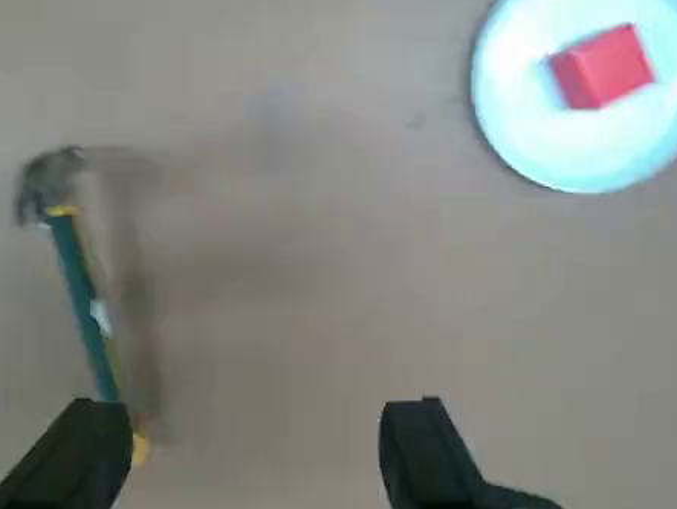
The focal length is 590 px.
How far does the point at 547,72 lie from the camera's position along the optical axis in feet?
1.587

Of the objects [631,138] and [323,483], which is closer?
[631,138]

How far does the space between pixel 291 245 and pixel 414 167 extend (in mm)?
124

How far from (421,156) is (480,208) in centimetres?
6.8

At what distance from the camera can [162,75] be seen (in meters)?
0.473

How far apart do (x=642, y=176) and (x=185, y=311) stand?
0.399 m

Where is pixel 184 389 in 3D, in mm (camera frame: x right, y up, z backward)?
(-141, -123, -538)

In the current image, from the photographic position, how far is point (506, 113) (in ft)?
1.595

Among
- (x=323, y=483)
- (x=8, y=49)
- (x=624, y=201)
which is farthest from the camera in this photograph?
(x=323, y=483)

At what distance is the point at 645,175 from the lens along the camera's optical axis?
0.491m

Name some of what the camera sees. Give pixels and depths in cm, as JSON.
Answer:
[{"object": "hammer", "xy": [78, 285], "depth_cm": 45.8}, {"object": "cube", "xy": [596, 64], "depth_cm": 44.1}]

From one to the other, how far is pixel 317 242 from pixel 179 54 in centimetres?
19.4

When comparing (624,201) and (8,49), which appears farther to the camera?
(624,201)

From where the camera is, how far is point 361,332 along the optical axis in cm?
53.2

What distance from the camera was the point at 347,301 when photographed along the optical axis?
1.721 ft

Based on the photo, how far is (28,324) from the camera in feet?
1.702

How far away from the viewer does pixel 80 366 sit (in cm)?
53.0

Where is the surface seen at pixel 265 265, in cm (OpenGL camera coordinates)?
(-6.4, -0.9, -51.4)
